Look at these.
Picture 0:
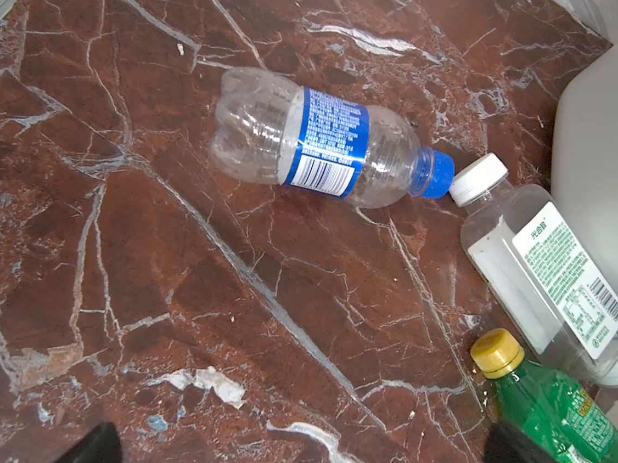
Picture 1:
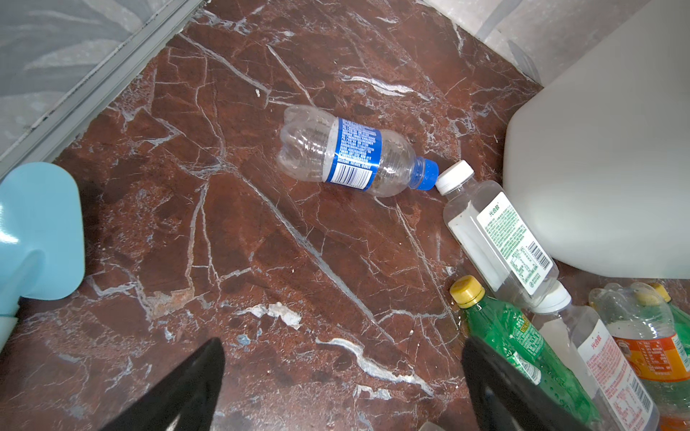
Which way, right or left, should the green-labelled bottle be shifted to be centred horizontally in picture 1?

Left.

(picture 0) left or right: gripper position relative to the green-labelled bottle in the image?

Left.

